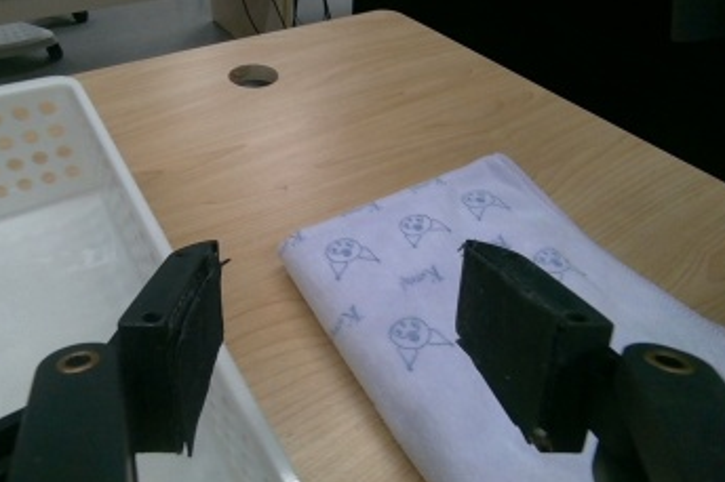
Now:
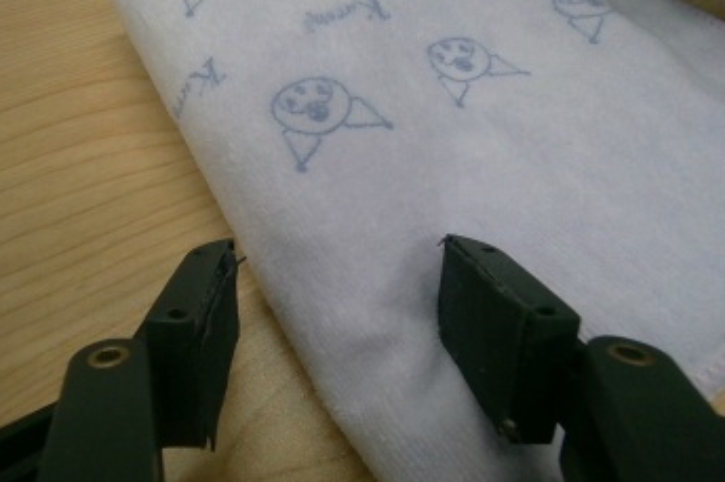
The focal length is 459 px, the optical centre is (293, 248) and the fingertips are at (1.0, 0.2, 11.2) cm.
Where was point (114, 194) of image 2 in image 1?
[296, 378]
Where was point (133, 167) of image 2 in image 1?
[303, 360]
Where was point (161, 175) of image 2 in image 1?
[320, 365]
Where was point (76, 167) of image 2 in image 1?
[271, 360]
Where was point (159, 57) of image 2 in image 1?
[320, 301]
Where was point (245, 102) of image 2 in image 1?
[375, 331]
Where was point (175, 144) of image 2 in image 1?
[324, 344]
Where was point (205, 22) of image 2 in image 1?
[347, 284]
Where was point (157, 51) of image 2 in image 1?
[319, 297]
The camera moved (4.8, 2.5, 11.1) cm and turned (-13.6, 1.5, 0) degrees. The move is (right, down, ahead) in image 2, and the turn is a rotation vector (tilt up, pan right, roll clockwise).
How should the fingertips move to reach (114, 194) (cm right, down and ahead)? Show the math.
In image 1: (296, 378)
Lens distortion: small
With the camera's turn undone = (296, 378) rotated by (13.6, -1.5, 0) degrees = (284, 266)
Shift in x = 284 − 114 = 170 px
Pixels from centre = 284 − 293 = -9 px
Depth = (focal length × move right − pixels from centre × move ahead) ÷ shift = (459 × 4.8 − (-9) × 11.1) ÷ 170 = (2203.2 − (-99.9)) ÷ 170 = 2303.1 ÷ 170 = 13.5 cm
Right of the camera = (x − centre x) × depth ÷ focal length = (114 − 293) × 13.5 ÷ 459 = -5.3 cm
Down from the camera = (y − centre y) × depth ÷ focal length = (194 − 248) × 13.5 ÷ 459 = -1.6 cm
From the fingertips = (right, down, depth) − fingertips = (-5.3, -1.6, 13.5) − (1.0, 0.2, 11.2) = (-6.3, -1.8, 2.3) cm
Would closing now pinch that exact spot? no
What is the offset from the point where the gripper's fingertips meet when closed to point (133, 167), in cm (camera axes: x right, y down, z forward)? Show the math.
In image 1: (303, 360)
Lens distortion: small
With the camera's turn undone = (303, 360) rotated by (13.6, -1.5, 0) degrees = (291, 249)
Shift in x = 291 − 133 = 158 px
Pixels from centre = 291 − 293 = -2 px
Depth = (focal length × move right − pixels from centre × move ahead) ÷ shift = (459 × 4.8 − (-2) × 11.1) ÷ 158 = (2203.2 − (-22.2)) ÷ 158 = 2225.4 ÷ 158 = 14.1 cm
Right of the camera = (x − centre x) × depth ÷ focal length = (133 − 293) × 14.1 ÷ 459 = -4.9 cm
Down from the camera = (y − centre y) × depth ÷ focal length = (167 − 248) × 14.1 ÷ 459 = -2.5 cm
From the fingertips = (right, down, depth) − fingertips = (-4.9, -2.5, 14.1) − (1.0, 0.2, 11.2) = (-5.9, -2.7, 2.9) cm
Would closing now pinch that exact spot? no
